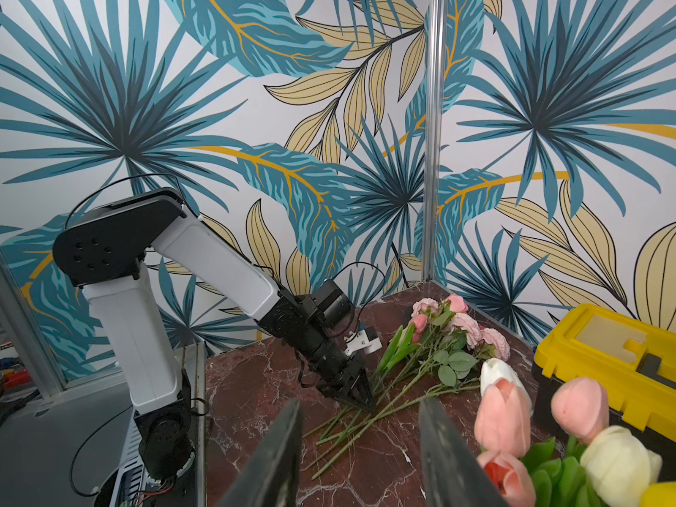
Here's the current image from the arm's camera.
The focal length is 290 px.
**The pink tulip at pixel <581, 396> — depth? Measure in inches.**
8.2 inches

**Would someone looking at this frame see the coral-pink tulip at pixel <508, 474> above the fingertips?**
no

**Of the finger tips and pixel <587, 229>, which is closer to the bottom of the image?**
the finger tips

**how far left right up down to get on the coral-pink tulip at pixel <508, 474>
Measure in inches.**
3.1 inches right; 3.2 inches down

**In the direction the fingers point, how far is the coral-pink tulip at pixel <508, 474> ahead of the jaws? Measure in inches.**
1.0 inches

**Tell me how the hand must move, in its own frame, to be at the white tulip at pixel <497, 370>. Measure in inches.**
4.4 inches right; 4.0 inches down; 4.2 inches forward

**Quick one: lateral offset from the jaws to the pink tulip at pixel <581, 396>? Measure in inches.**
6.4 inches right

